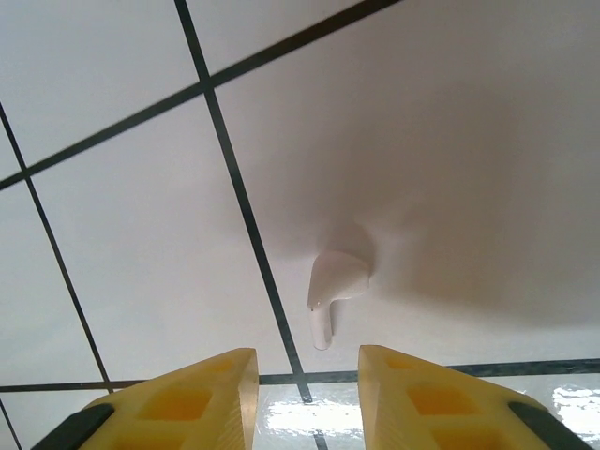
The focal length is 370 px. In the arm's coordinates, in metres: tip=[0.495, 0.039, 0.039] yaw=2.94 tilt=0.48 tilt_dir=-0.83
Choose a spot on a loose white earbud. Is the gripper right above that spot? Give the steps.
Loose white earbud: pixel (332, 282)
Spot straight below the gripper: (337, 325)
Error right in the picture ≈ 0.001 m
Error up in the picture ≈ 0.015 m
Picture right, in the arm's axes = (cos(yaw), sin(yaw)) = (cos(2.94), sin(2.94)) = (-0.980, 0.200)
Picture up, in the arm's axes = (-sin(yaw), cos(yaw)) = (-0.200, -0.980)
Move = error right * picture right + error up * picture up = 0.001 * (-0.980, 0.200) + 0.015 * (-0.200, -0.980) = (-0.004, -0.014) m
Goal = tip + move = (0.495, 0.039) + (-0.004, -0.014) = (0.491, 0.025) m
Length of the move = sqrt((-0.004)^2 + (-0.014)^2) = 0.015 m
Lined up (within 0.02 m)? 0.015 < 0.02, so yes
